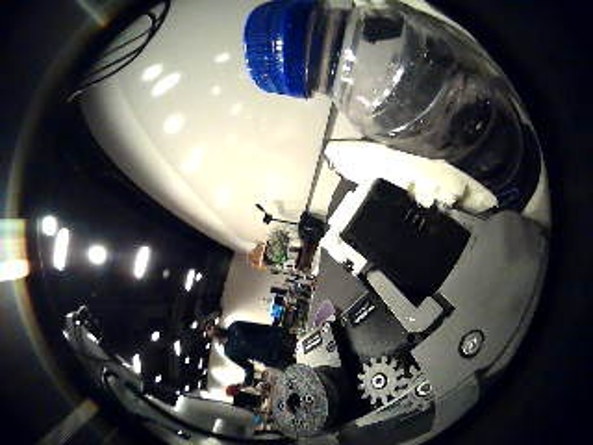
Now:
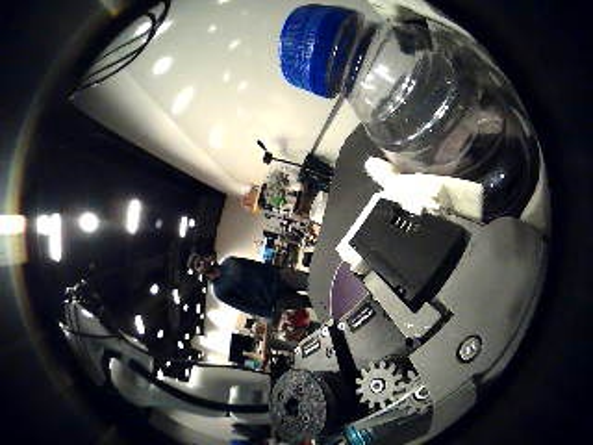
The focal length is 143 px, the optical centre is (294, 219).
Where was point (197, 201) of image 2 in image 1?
[204, 257]
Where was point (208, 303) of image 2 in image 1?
[212, 359]
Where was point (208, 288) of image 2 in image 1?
[212, 344]
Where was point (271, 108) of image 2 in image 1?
[265, 176]
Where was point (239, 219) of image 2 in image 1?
[246, 278]
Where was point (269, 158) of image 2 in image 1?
[269, 219]
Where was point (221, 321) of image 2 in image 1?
[225, 379]
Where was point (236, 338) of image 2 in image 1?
[239, 393]
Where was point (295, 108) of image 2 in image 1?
[285, 175]
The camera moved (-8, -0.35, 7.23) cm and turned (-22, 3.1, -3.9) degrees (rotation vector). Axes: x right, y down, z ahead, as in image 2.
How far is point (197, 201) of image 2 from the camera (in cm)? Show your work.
In image 1: (204, 257)
Lens distortion: too large to triangulate
Estimated depth ≈ 479.9 cm
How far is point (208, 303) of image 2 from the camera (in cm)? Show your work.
In image 1: (212, 359)
Lens distortion: too large to triangulate
Estimated depth ≈ 543.2 cm
